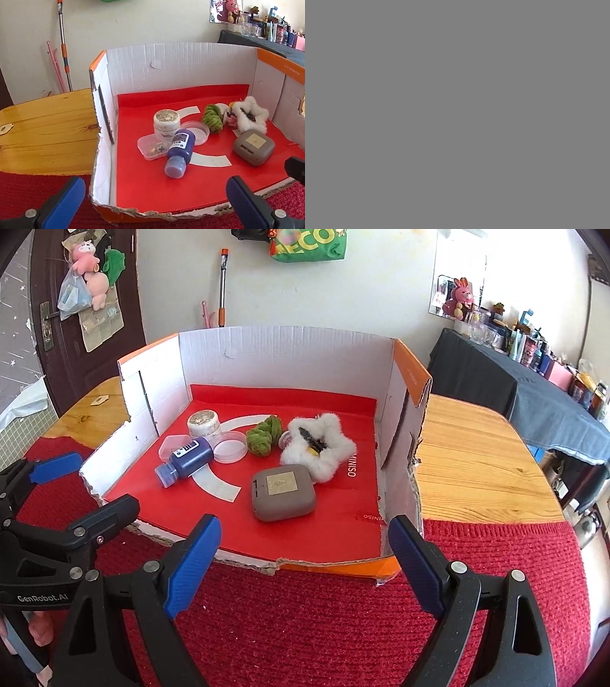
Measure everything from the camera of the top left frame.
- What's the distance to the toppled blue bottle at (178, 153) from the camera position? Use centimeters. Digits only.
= 17
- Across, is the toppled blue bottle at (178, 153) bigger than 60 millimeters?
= no
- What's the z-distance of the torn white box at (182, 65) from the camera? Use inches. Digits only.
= 10
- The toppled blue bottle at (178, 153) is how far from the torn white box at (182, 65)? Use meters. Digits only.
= 0.15
